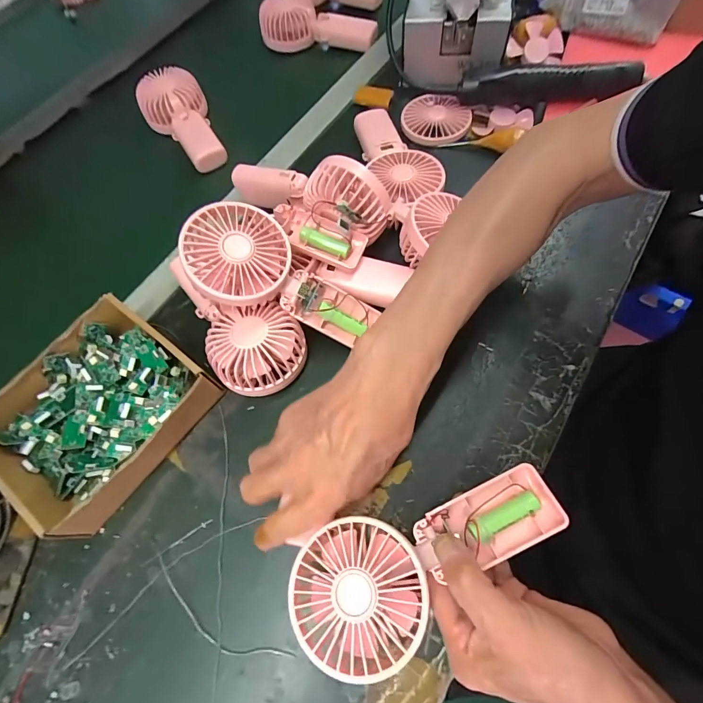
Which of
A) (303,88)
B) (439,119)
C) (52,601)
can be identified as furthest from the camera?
(303,88)

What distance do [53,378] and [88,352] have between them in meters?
0.036

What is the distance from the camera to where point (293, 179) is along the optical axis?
1.290 feet

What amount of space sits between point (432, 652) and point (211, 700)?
161 mm

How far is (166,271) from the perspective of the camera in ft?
1.377

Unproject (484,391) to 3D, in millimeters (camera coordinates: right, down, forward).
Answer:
(120, 37, 336)

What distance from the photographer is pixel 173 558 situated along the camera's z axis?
0.293 metres

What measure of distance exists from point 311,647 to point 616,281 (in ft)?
1.333

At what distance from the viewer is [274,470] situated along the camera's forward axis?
0.795 ft

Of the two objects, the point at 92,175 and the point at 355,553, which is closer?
the point at 355,553

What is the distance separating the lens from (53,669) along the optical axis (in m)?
0.266

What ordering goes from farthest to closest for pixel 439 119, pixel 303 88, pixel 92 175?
pixel 92 175 → pixel 303 88 → pixel 439 119

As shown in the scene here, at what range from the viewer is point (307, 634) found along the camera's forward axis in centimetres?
22.4

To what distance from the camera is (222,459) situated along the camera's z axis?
0.328 metres

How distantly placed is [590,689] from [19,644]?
0.392 meters

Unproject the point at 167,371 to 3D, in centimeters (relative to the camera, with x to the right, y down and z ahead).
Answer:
(-17.2, 2.0, 34.7)

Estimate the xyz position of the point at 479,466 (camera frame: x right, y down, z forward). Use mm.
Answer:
(108, 97, 309)

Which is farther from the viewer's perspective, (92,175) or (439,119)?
(92,175)

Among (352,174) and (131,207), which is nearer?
(352,174)

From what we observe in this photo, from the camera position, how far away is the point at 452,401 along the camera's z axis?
33.4cm

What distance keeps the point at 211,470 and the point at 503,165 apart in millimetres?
336

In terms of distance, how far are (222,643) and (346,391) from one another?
0.215 m

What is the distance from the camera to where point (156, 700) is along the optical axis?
25.7cm
